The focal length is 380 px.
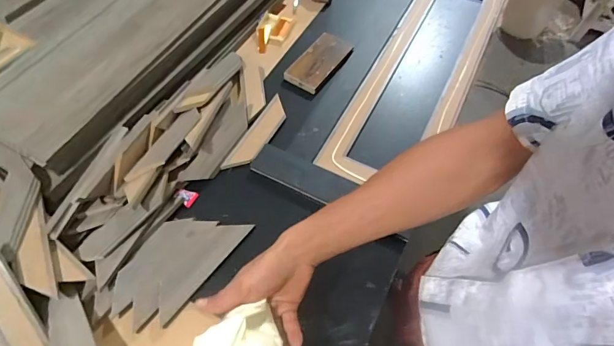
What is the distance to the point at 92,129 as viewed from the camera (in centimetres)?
59.2

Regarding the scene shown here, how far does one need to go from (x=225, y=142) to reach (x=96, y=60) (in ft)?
0.85

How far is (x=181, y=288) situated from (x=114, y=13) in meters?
0.53

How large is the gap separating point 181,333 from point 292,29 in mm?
650

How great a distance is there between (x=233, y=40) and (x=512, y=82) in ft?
5.23

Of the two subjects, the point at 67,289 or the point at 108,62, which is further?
the point at 108,62

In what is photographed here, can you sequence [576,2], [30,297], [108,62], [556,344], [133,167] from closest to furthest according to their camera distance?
1. [556,344]
2. [30,297]
3. [133,167]
4. [108,62]
5. [576,2]

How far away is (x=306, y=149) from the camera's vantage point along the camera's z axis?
658 mm

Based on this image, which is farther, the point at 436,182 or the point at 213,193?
the point at 213,193

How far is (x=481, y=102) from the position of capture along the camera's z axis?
1869mm

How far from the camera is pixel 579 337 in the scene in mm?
224

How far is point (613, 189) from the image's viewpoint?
0.23 metres

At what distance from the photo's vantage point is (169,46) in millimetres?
670

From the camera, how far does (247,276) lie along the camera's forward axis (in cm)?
41.1

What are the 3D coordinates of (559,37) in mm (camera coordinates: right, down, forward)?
(1379, -742, 2075)

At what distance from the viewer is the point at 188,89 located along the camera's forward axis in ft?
2.25

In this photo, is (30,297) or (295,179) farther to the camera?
(295,179)

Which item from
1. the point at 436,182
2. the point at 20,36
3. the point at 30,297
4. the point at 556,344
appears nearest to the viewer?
the point at 556,344

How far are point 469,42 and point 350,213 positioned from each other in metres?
0.61

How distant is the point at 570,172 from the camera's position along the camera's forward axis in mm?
287

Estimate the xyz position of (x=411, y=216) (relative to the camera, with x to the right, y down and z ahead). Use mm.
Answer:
(116, 48, 420)

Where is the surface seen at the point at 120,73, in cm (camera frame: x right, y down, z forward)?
(-31.4, -16.8, 63.9)

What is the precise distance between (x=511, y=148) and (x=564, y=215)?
0.11m
